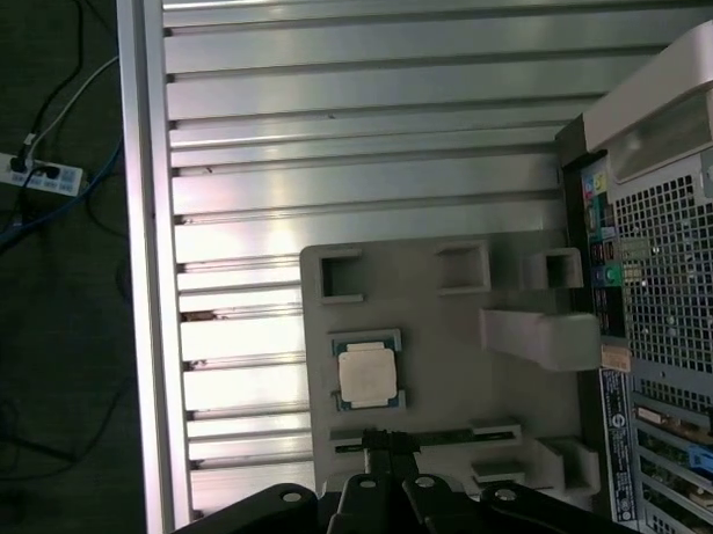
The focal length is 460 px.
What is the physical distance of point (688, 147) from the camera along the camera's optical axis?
0.812 feet

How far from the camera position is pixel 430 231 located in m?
0.377

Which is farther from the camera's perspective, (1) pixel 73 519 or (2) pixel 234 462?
(1) pixel 73 519

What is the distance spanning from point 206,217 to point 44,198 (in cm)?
107.3

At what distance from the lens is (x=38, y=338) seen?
1179mm

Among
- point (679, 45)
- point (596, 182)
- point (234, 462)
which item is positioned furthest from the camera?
point (234, 462)

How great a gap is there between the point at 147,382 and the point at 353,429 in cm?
16.9

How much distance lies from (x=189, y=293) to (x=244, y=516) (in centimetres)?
30.1

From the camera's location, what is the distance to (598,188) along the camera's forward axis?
340 millimetres

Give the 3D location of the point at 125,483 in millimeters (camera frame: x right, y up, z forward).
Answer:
(-593, -557, 1162)

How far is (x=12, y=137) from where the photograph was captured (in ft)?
3.958

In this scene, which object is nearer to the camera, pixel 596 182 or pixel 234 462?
pixel 596 182

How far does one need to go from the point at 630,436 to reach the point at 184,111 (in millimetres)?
444

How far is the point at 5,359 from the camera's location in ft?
3.859

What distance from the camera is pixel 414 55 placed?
0.387 metres

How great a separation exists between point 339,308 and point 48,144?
120.9cm

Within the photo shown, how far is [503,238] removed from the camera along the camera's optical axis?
373mm

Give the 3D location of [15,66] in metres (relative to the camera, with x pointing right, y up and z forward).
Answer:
(-0.903, 0.531, 1.222)

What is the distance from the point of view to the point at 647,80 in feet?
0.841

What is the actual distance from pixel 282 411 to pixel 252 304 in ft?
0.297

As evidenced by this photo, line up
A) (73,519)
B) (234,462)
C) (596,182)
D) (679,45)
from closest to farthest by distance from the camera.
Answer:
(679,45) → (596,182) → (234,462) → (73,519)

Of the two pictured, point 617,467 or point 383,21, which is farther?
point 383,21

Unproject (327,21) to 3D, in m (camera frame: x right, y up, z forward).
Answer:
(-0.024, 0.207, 0.387)
